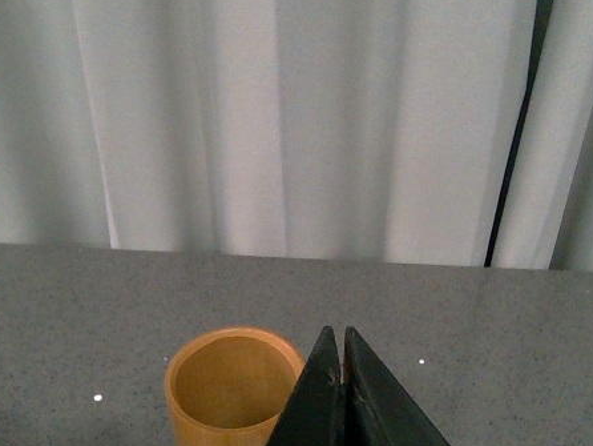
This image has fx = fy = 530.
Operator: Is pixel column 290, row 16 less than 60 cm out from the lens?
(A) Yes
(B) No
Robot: (A)
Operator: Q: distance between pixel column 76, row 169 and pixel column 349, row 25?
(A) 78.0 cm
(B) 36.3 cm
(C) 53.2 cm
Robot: (B)
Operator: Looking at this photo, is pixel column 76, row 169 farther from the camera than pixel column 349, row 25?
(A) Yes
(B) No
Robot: (A)
